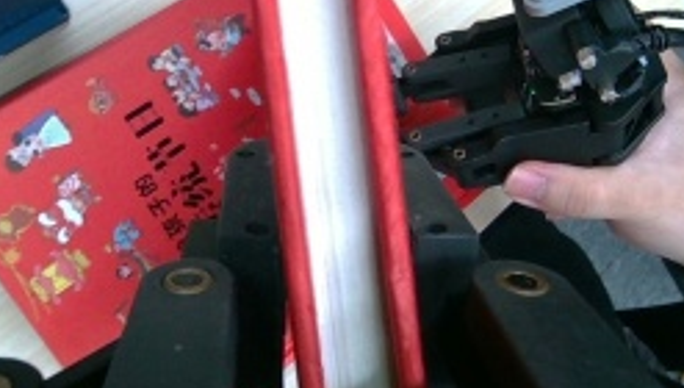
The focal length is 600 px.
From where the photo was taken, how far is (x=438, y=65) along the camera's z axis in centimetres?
28.1

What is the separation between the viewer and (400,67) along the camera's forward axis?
0.330m

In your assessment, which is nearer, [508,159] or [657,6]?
[508,159]

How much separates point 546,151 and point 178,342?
21.5cm

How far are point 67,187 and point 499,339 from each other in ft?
0.752

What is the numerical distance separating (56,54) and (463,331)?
0.265 metres

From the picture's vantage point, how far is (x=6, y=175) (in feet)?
0.789

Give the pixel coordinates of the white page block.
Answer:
(328, 173)

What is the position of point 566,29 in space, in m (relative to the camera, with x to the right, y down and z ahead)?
(0.077, -0.058, 0.217)

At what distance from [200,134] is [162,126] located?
19 mm

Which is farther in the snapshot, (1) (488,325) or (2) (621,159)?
(2) (621,159)

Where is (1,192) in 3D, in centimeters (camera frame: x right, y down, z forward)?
(-14.4, 0.0, 23.9)

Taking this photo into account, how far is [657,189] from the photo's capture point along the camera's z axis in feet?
0.855

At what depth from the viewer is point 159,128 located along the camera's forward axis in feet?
0.890

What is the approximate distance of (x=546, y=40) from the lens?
0.224 meters

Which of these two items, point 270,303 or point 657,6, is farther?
point 657,6

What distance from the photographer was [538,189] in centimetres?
25.4

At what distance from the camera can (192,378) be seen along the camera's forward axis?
0.188 feet
